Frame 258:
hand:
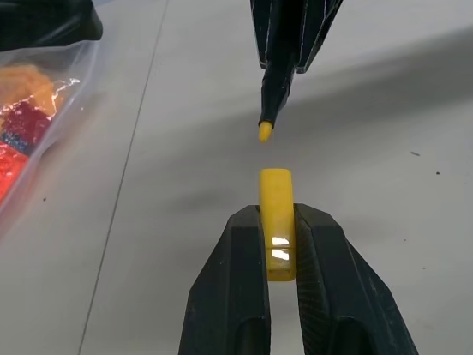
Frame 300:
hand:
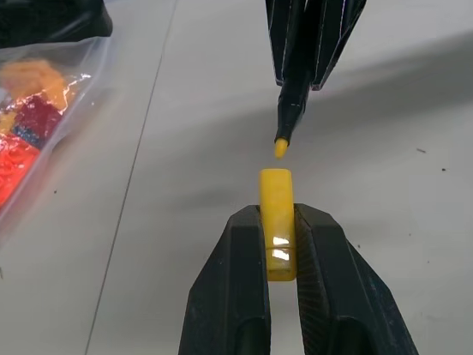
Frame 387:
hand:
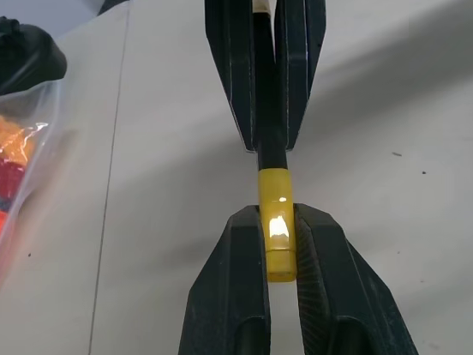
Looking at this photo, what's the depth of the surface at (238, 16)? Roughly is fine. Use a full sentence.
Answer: The surface at (238, 16) is at a depth of 11 cm.
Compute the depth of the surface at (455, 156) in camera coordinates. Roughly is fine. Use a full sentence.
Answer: From the lens, the surface at (455, 156) is about 19 cm away.
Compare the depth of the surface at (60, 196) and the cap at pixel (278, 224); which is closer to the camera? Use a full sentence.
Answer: Looking at the surface at (60, 196) and the cap at pixel (278, 224), the camera sits closer to the cap at pixel (278, 224).
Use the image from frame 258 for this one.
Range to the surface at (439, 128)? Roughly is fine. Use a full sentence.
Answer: The surface at (439, 128) lies at roughly 22 cm from the camera.
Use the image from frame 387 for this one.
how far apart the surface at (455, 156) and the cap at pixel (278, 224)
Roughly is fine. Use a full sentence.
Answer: The 3D distance between the surface at (455, 156) and the cap at pixel (278, 224) comes to 15 cm.
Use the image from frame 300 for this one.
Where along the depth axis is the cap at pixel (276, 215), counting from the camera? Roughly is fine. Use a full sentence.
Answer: The camera's distance to the cap at pixel (276, 215) comes out to 9 cm.
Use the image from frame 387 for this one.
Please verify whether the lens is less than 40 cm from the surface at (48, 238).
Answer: yes
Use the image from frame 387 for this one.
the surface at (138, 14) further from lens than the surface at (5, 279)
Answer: yes
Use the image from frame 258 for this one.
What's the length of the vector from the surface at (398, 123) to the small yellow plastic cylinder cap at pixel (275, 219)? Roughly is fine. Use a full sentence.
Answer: The actual distance between the surface at (398, 123) and the small yellow plastic cylinder cap at pixel (275, 219) is close to 18 cm.
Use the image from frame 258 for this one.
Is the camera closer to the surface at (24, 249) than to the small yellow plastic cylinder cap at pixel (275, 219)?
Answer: no
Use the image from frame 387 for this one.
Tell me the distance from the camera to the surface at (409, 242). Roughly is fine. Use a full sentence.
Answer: The estimated depth of the surface at (409, 242) from the camera is 17 cm.
